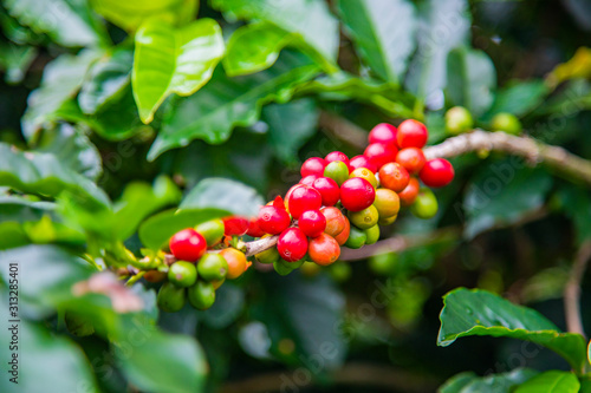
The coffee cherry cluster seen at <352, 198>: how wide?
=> 4.0 centimetres
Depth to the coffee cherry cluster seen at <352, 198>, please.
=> 30.0 centimetres
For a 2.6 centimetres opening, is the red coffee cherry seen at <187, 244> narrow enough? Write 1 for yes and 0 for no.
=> 1
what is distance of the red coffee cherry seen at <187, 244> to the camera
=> 28.4 centimetres
